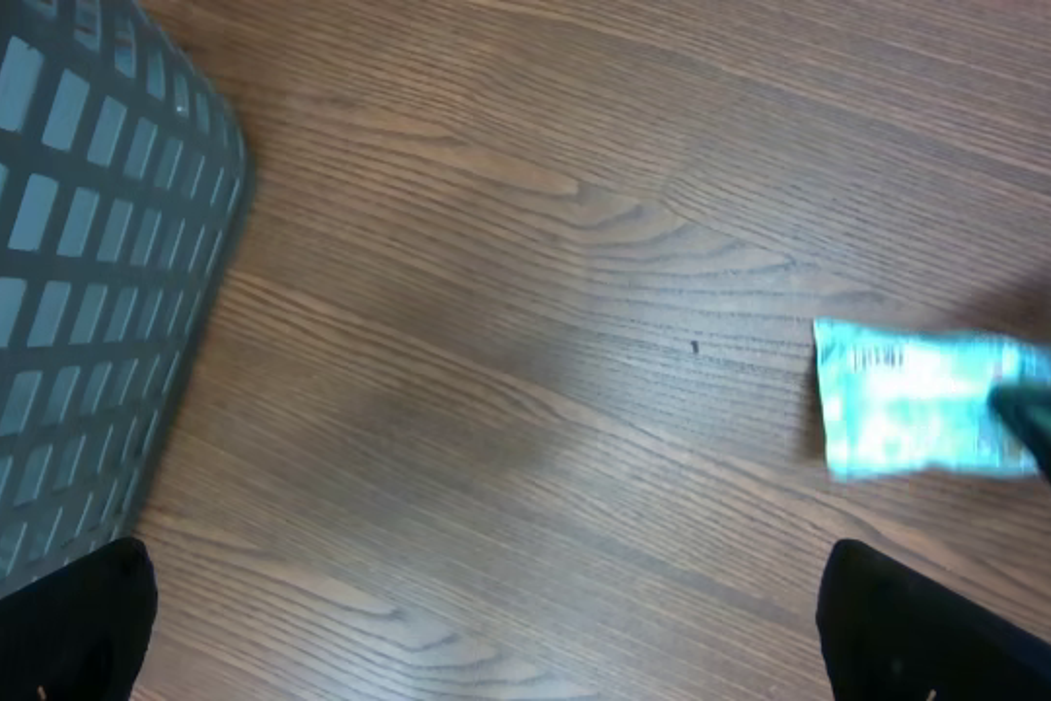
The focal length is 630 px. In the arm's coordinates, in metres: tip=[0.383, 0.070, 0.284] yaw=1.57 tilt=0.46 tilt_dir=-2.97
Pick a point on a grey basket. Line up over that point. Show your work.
Grey basket: pixel (51, 168)
Spot straight below the gripper: (514, 405)
Offset right in the image ≈ -0.158 m
Offset up in the image ≈ 0.095 m
Image right, in the arm's axes = (cos(yaw), sin(yaw)) = (cos(1.57), sin(1.57)) = (0.001, 1.000)
Image up, in the arm's axes = (-sin(yaw), cos(yaw)) = (-1.000, 0.001)
Move = offset right × image right + offset up × image up = -0.158 × (0.001, 1.000) + 0.095 × (-1.000, 0.001) = (-0.095, -0.158) m
Goal = tip + move = (0.383, 0.070) + (-0.095, -0.158) = (0.288, -0.088) m
Length of the move = √((-0.095)² + (-0.158)²) = 0.184 m
Lined up to begin with (within 0.02 m)? 0.184 ≥ 0.02, so no
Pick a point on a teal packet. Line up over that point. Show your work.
Teal packet: pixel (907, 382)
Spot straight below the gripper: (514, 405)
Offset right in the image ≈ 0.213 m
Offset up in the image ≈ 0.019 m
Image right, in the arm's axes = (cos(yaw), sin(yaw)) = (cos(1.57), sin(1.57)) = (0.001, 1.000)
Image up, in the arm's axes = (-sin(yaw), cos(yaw)) = (-1.000, 0.001)
Move = offset right × image right + offset up × image up = 0.213 × (0.001, 1.000) + 0.019 × (-1.000, 0.001) = (-0.019, 0.213) m
Goal = tip + move = (0.383, 0.070) + (-0.019, 0.213) = (0.364, 0.283) m
Length of the move = √((-0.019)² + 0.213²) = 0.214 m
Lined up to begin with (within 0.02 m)? 0.214 ≥ 0.02, so no
